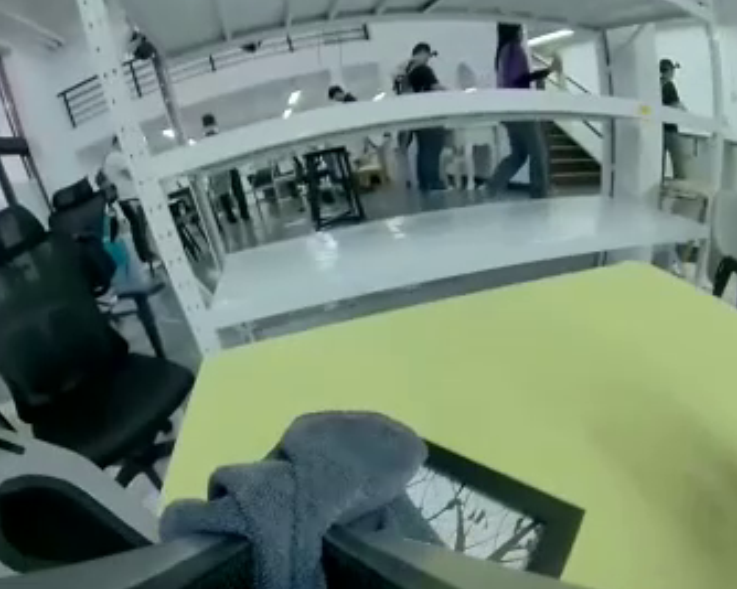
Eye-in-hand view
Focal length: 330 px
From pixel (563, 135), how far is pixel (246, 151) (cm)?

446 cm.

Tell me the distance from the viewpoint to pixel (327, 283). Measure in cm.

83 cm.

camera to pixel (62, 539) distance pls
Measure in cm.

7 cm.

Roughly how far is pixel (340, 93) from pixel (360, 78) in the actual scene (cm)?

146 cm.

